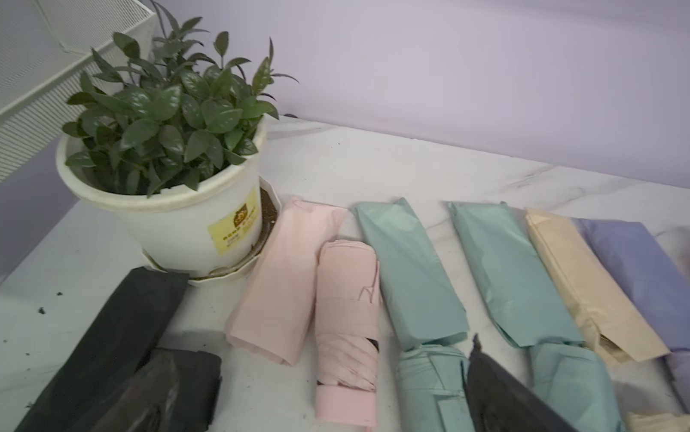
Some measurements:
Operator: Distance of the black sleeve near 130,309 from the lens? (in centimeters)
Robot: It's 25.5 centimeters away.
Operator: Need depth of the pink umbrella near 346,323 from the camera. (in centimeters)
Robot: The camera is 26.7 centimeters from the pink umbrella near 346,323.
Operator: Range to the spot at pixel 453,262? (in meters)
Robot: About 0.374 meters.
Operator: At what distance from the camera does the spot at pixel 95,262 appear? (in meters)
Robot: 0.310 meters.
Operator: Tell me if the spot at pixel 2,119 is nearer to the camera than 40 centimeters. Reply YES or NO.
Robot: YES
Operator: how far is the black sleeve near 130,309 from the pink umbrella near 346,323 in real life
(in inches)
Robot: Approximately 7.8 inches.
